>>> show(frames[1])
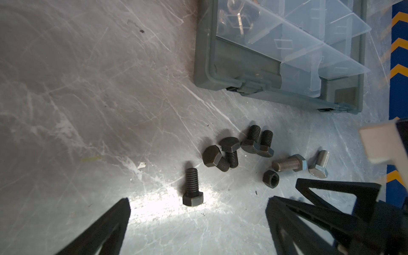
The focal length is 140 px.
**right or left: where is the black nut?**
right

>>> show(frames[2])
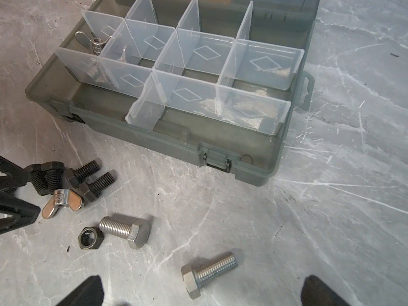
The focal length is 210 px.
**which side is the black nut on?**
left

